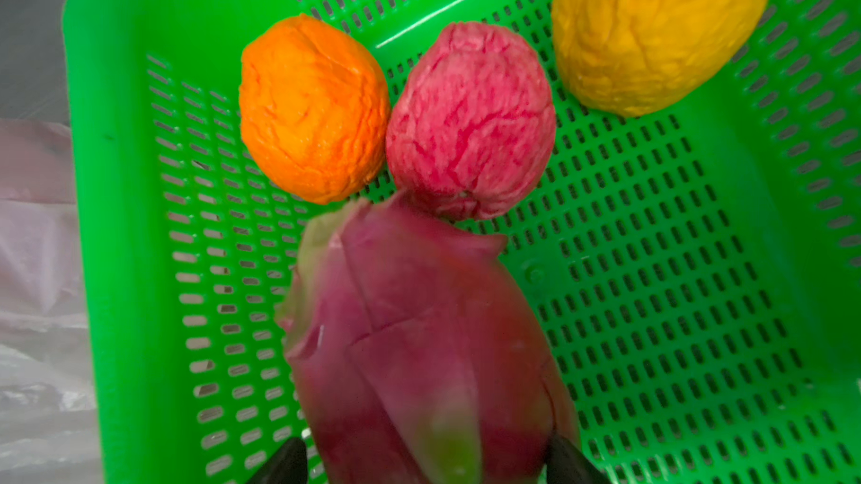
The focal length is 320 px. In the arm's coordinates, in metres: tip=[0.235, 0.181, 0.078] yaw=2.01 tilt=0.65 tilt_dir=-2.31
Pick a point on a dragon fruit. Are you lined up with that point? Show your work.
Dragon fruit: pixel (417, 358)
Going straight down, the gripper lands at: (435, 451)
Gap right in the picture ≈ 0.002 m
Gap up in the picture ≈ 0.029 m
Picture right, in the arm's axes = (cos(yaw), sin(yaw)) = (cos(2.01), sin(2.01)) = (-0.425, 0.905)
Picture up, in the arm's axes = (-sin(yaw), cos(yaw)) = (-0.905, -0.425)
Move = gap right · picture right + gap up · picture up = 0.002 · (-0.425, 0.905) + 0.029 · (-0.905, -0.425) = (-0.027, -0.011) m
New position = tip + move = (0.235, 0.181) + (-0.027, -0.011) = (0.208, 0.170) m
Length of the move = √((-0.027)² + (-0.011)²) = 0.029 m
Lined up (within 0.02 m)? 0.029 ≥ 0.02, so no
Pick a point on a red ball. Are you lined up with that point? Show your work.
Red ball: pixel (471, 117)
Going straight down, the gripper lands at: (435, 451)
Gap right in the picture ≈ 0.010 m
Gap up in the picture ≈ 0.102 m
Picture right, in the arm's axes = (cos(yaw), sin(yaw)) = (cos(2.01), sin(2.01)) = (-0.425, 0.905)
Picture up, in the arm's axes = (-sin(yaw), cos(yaw)) = (-0.905, -0.425)
Move = gap right · picture right + gap up · picture up = 0.010 · (-0.425, 0.905) + 0.102 · (-0.905, -0.425) = (-0.097, -0.034) m
New position = tip + move = (0.235, 0.181) + (-0.097, -0.034) = (0.138, 0.147) m
Length of the move = √((-0.097)² + (-0.034)²) = 0.103 m
Lined up (within 0.02 m)? 0.103 ≥ 0.02, so no
